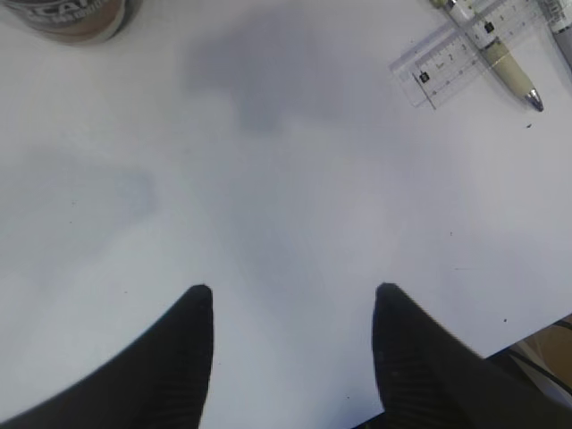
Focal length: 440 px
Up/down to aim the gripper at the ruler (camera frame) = up
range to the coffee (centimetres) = 19
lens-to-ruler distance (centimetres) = 27
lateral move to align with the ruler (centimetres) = right by 9
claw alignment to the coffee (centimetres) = left by 10 / up by 8
